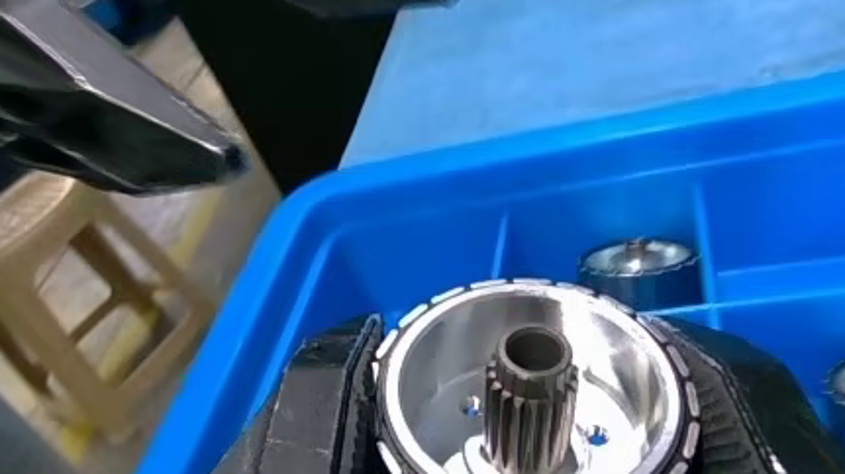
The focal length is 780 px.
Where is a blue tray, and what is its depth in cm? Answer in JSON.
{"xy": [830, 194], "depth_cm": 19.7}
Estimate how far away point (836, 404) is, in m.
0.161
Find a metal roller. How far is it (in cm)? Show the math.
Location: (538, 406)
Edges: (379, 454), (693, 454)
Size in pixels = 693 - 379 = 314 px
True size: about 3.0 cm
Depth = focal length * true size / size in pixels = 780 * 3.0 / 314 = 7.5 cm
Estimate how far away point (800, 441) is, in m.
0.069
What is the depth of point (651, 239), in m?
0.209
